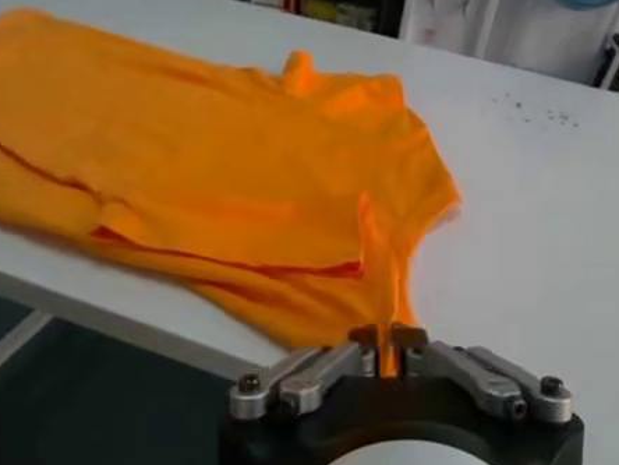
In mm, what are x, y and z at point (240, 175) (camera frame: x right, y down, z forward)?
(-53, -45, 370)

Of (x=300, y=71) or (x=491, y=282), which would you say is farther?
(x=300, y=71)

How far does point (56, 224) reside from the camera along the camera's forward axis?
1.031ft

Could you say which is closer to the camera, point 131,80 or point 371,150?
point 371,150

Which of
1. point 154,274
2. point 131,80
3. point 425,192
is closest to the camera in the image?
point 154,274

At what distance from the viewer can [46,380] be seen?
3.257 ft

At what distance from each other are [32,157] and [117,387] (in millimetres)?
752

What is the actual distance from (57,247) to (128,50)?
305 mm

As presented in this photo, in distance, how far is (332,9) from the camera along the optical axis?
1.85m

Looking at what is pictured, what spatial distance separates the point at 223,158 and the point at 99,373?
31.67 inches

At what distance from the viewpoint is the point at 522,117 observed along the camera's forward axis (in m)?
0.52

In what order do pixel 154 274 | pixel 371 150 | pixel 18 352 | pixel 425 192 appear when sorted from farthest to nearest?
pixel 18 352, pixel 371 150, pixel 425 192, pixel 154 274

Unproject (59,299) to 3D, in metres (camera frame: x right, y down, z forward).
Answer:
(-0.141, 0.038, 0.278)

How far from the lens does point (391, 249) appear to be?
1.024ft

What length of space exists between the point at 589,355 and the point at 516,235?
0.11m

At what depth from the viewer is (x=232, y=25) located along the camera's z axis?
66.3 cm

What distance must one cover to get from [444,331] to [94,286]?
8.19 inches

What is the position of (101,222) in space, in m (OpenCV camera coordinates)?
(-0.132, -0.006, 0.309)

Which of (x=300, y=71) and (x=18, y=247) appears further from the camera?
(x=300, y=71)

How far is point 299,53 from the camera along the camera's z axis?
1.710ft

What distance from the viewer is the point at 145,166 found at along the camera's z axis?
0.37 meters

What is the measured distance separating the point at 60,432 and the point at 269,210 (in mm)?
821

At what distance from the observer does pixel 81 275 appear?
286 millimetres
